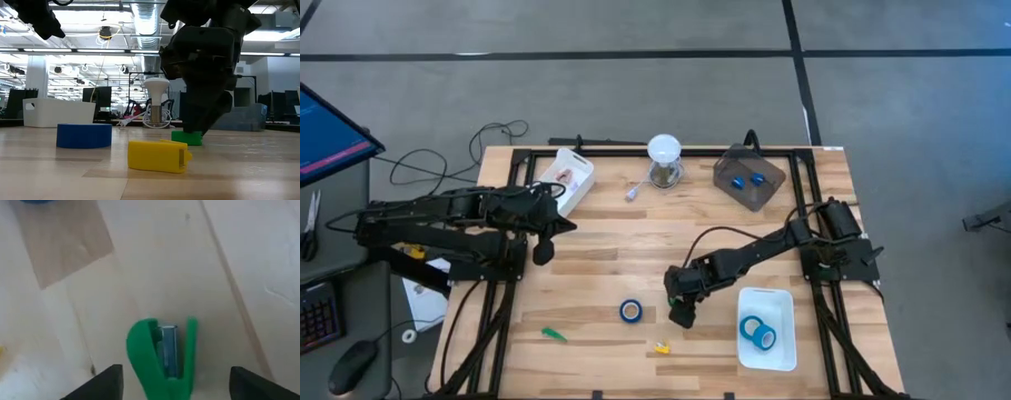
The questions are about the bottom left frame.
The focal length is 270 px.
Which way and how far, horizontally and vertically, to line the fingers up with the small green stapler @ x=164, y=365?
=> left by 0.2 inches / up by 0.2 inches
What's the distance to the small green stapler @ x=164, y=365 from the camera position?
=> 4.2 inches
